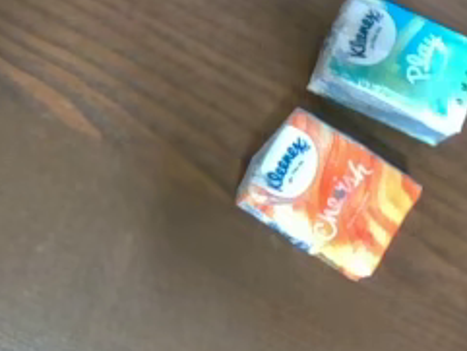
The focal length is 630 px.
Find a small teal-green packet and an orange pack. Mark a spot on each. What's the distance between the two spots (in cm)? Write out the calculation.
Small teal-green packet: pixel (402, 66), depth ≈ 30.6 cm
Orange pack: pixel (324, 192), depth ≈ 29.8 cm
Offset across the image ≈ 7.4 cm
Depth offset = 30.6 - 29.8 = 0.8 cm
Straight-line distance = sqrt(offset across the image^2 + depth offset^2) = sqrt(7.4^2 + 0.8^2) = 7.4 cm
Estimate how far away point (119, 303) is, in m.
0.32
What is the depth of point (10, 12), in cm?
33.4
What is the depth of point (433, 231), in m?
0.33
